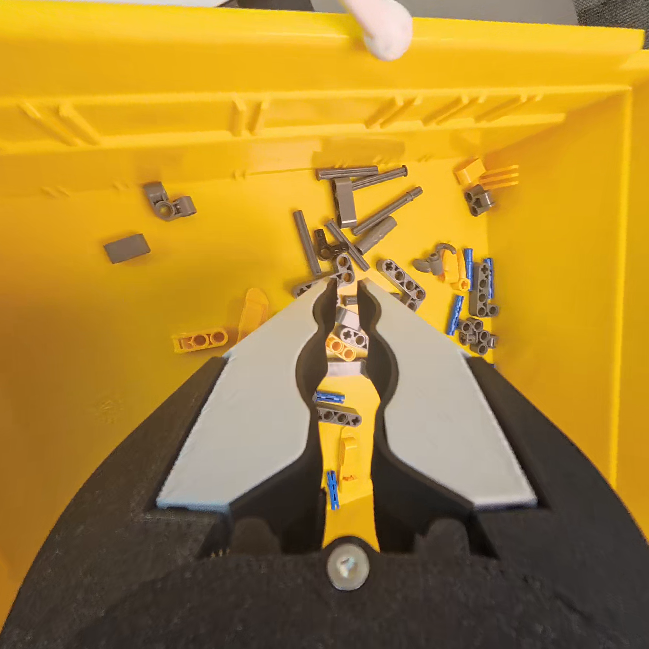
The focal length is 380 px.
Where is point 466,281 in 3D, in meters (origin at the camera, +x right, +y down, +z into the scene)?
(0.080, -0.024, 0.205)

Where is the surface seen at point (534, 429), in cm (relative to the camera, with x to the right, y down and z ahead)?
(4.2, 2.1, 7.4)

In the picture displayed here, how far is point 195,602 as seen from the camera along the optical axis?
0.164 feet

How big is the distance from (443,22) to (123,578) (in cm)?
12.2

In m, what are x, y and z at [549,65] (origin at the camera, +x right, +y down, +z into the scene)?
(0.065, -0.075, 0.103)

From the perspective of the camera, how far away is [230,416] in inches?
3.18

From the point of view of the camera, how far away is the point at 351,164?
179mm

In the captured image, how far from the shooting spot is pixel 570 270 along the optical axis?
16.7 cm

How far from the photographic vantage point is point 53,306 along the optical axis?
165 millimetres

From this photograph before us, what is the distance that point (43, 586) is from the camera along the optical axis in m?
0.057

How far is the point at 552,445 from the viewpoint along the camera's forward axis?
0.231 ft

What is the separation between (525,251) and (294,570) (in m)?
0.189

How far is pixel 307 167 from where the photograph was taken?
0.175 m

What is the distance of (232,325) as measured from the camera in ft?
0.604
